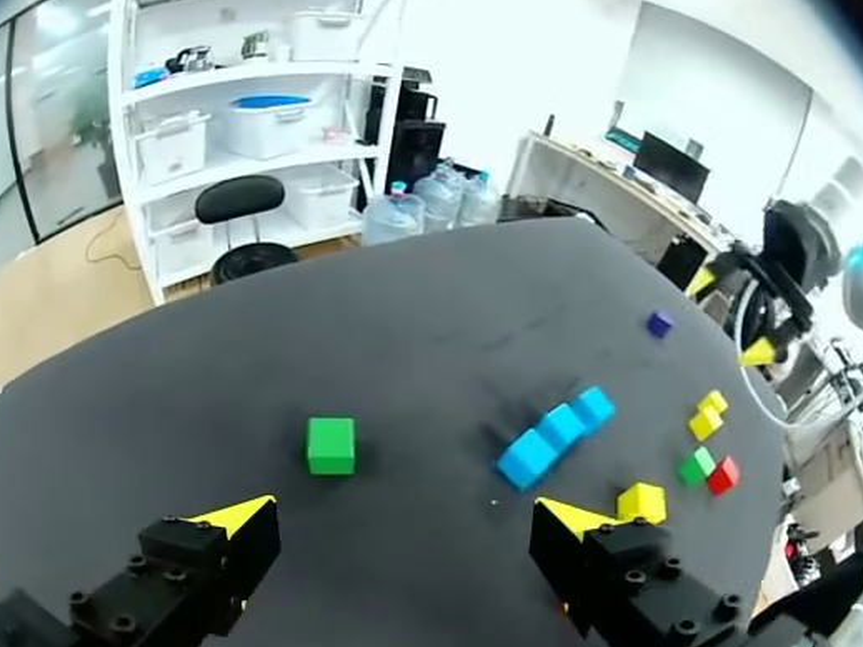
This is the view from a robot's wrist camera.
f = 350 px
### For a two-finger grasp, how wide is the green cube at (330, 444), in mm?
Roughly 33 mm.

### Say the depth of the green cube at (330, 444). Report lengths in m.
Roughly 0.225 m.

